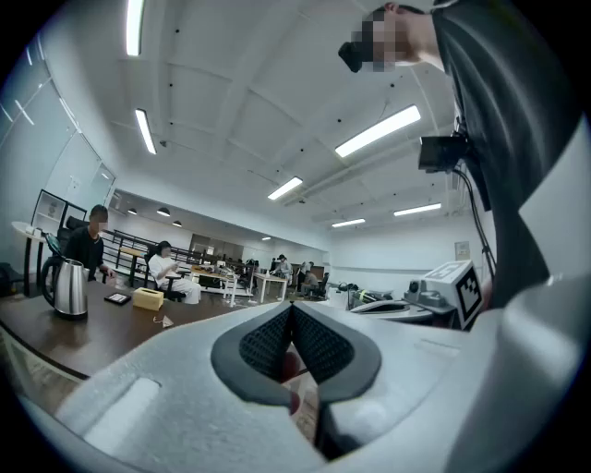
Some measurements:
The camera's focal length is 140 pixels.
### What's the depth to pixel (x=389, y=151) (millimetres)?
About 2240 mm.

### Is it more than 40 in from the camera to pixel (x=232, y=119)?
yes

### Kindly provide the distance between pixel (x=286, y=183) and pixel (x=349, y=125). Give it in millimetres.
About 1672 mm.

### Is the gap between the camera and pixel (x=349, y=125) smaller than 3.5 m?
yes

